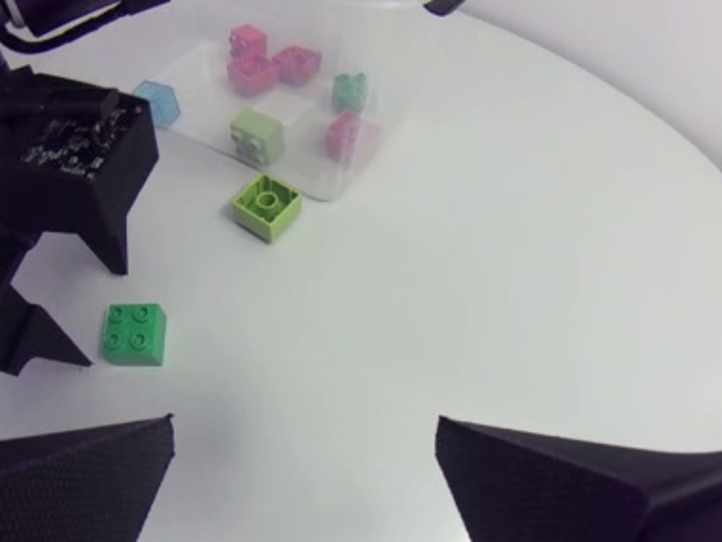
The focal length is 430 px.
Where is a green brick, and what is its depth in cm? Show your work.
Position in the image: (133, 335)
Endpoints: (132, 304), (132, 365)
Apparent size = 365 - 304 = 61 px
Actual size: about 3.4 cm
Distance = focal length * actual size / apparent size = 430 * 3.4 / 61 = 24.0 cm
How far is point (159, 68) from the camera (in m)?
0.241
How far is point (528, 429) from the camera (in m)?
0.229
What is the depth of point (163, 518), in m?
0.204
